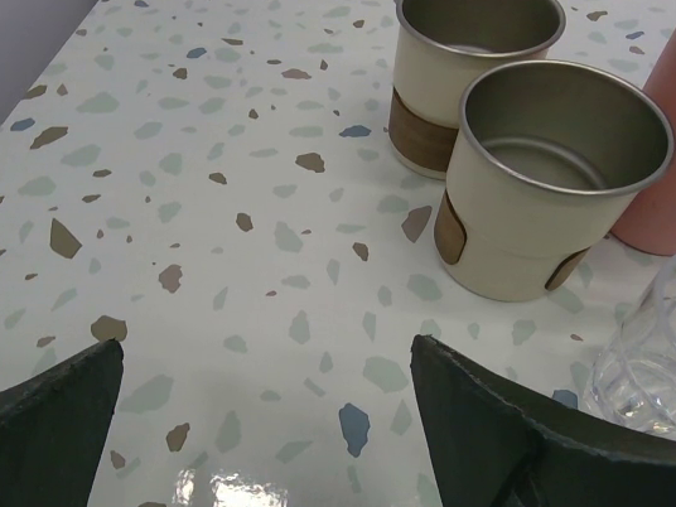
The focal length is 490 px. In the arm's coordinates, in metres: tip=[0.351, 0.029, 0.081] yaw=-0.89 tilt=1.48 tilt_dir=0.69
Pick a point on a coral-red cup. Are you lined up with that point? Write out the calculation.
Coral-red cup: at (656, 225)
Spot straight below the gripper: (285, 427)
Error right in the image ~ 0.177 m
Error up in the image ~ 0.085 m
Image right, in the arm's axes = (cos(yaw), sin(yaw)) = (cos(-0.89), sin(-0.89)) = (0.629, -0.777)
Image up, in the arm's axes = (-sin(yaw), cos(yaw)) = (0.777, 0.629)
Move = error right * image right + error up * image up = 0.177 * (0.629, -0.777) + 0.085 * (0.777, 0.629) = (0.177, -0.084) m
New position = tip + move = (0.351, 0.029) + (0.177, -0.084) = (0.528, -0.055) m
Length of the move = sqrt(0.177**2 + (-0.084)**2) = 0.196 m
Lined up (within 0.02 m)? 0.196 >= 0.02, so no
